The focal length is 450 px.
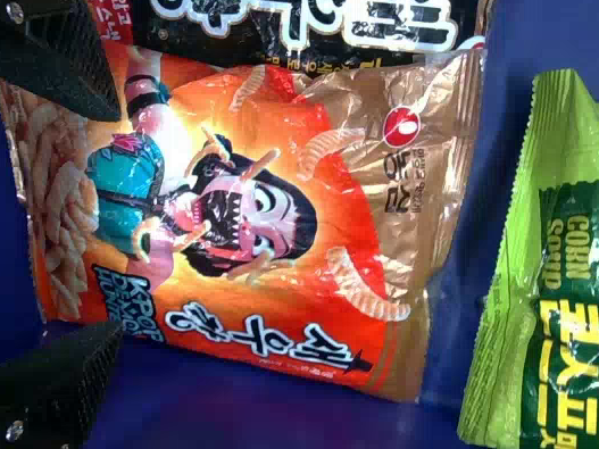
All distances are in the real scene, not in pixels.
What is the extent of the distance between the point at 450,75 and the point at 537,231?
0.07m

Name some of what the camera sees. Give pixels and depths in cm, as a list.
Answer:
- black-and-red snack bag (310, 0): 18.1 cm
- green snack bag (571, 290): 17.4 cm
- orange-and-gold snack bag (252, 223): 19.0 cm

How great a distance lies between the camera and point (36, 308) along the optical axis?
254 millimetres

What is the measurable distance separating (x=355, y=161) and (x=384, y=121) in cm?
2.0

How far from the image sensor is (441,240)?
0.631 feet

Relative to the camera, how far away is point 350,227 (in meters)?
0.19

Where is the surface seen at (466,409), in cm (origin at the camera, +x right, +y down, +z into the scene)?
(7.8, 8.7, 21.0)

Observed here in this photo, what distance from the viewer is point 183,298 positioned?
212 millimetres

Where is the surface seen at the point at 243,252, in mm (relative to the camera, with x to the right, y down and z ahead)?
(-24, 12, 196)

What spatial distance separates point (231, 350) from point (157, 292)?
4.8 cm

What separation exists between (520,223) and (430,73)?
0.07 m

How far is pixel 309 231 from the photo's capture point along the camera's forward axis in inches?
7.41

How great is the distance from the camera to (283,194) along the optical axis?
0.606 ft

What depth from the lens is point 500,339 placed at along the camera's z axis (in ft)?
0.65

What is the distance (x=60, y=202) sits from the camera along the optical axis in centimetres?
21.0
